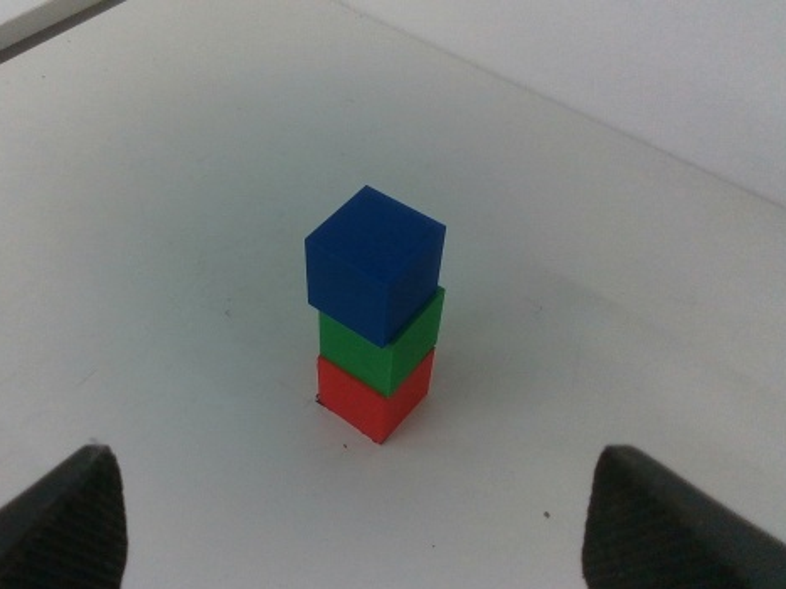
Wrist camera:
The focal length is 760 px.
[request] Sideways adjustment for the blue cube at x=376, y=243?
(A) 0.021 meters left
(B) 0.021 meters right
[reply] B
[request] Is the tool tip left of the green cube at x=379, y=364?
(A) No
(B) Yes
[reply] B
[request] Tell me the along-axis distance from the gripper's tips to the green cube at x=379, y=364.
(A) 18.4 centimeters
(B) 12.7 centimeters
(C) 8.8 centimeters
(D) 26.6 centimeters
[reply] D
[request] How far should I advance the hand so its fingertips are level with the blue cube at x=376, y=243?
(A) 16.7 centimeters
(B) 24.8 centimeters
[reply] B
